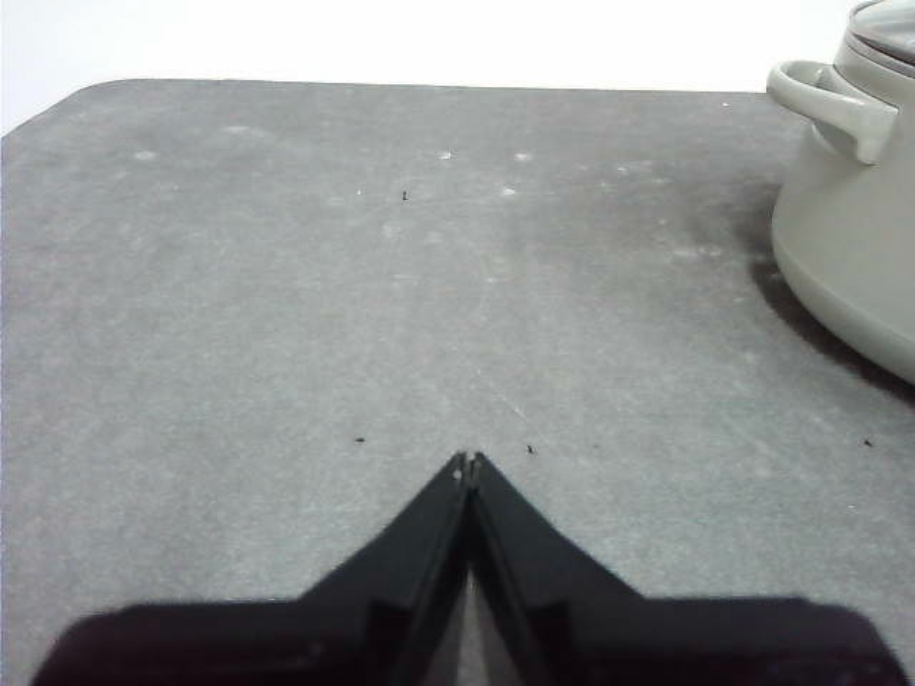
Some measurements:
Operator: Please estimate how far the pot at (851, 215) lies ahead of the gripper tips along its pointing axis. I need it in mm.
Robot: 185 mm
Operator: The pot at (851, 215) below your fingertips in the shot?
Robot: No
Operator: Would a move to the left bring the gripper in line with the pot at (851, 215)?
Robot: No
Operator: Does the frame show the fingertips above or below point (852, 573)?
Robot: Above
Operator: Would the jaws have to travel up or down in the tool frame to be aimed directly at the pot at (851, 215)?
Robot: Up
